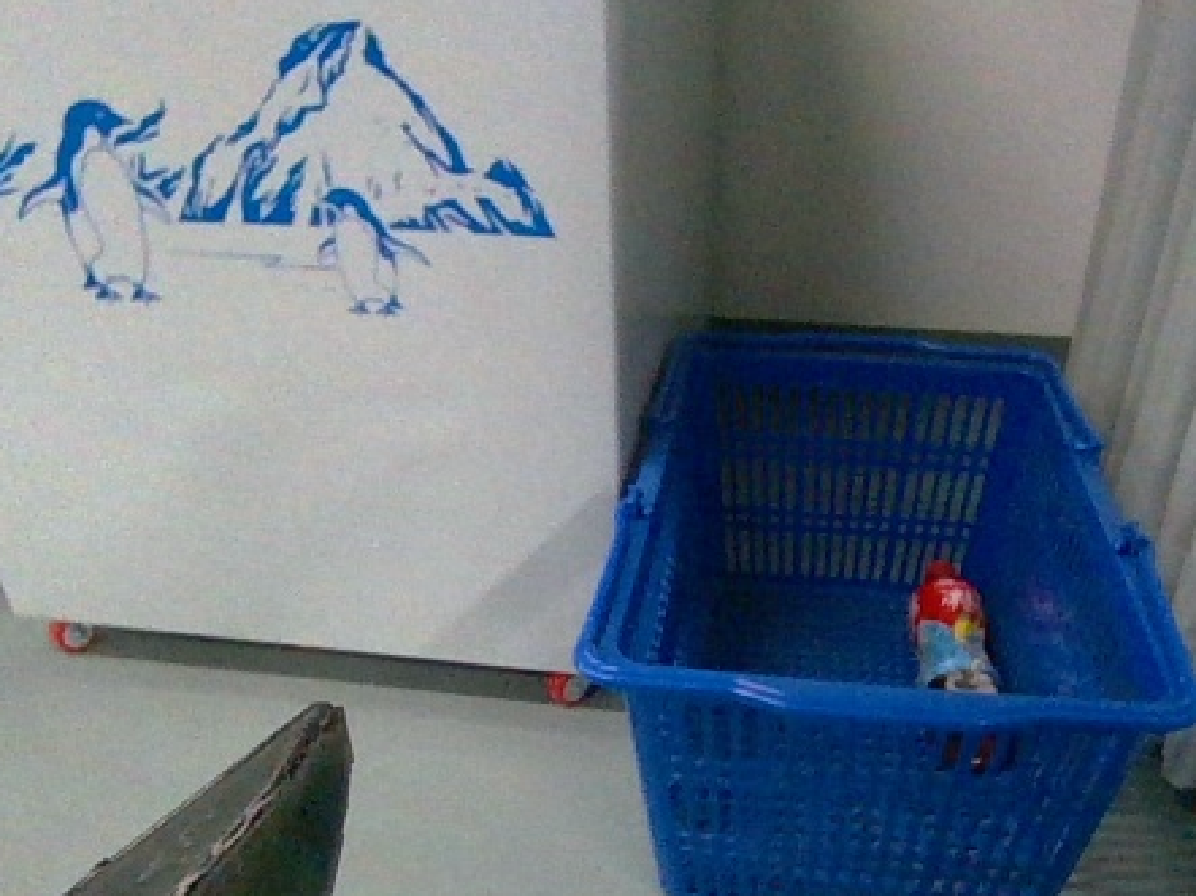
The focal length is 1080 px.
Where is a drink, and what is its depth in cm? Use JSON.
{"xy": [945, 626], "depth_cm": 87.3}
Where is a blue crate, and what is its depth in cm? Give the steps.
Pixel: (886, 764)
Edges: (593, 602), (1191, 662)
Apparent size = √((1191 − 593)² + (662 − 602)²) = 601 px
Real size ≈ 32.8 cm
Depth = focal length × real size ÷ apparent size = 1080 × 32.8 ÷ 601 = 58.9 cm
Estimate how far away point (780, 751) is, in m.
0.630
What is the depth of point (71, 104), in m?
0.631
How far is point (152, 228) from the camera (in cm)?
66.9
